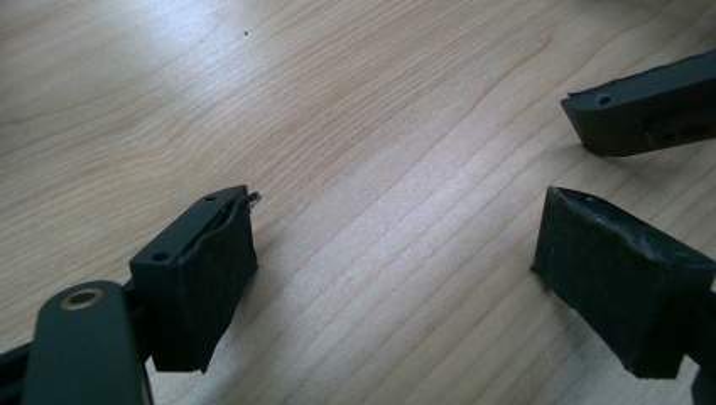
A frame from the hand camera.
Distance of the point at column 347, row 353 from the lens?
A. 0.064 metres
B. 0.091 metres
B.
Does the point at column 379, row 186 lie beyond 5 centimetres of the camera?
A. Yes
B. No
A.
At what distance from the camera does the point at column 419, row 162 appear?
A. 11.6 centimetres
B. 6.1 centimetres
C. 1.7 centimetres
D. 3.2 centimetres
A.
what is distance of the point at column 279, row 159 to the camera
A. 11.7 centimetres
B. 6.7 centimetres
A.
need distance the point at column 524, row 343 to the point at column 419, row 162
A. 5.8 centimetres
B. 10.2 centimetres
A.
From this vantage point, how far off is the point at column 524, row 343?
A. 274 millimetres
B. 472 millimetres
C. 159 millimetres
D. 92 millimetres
D.
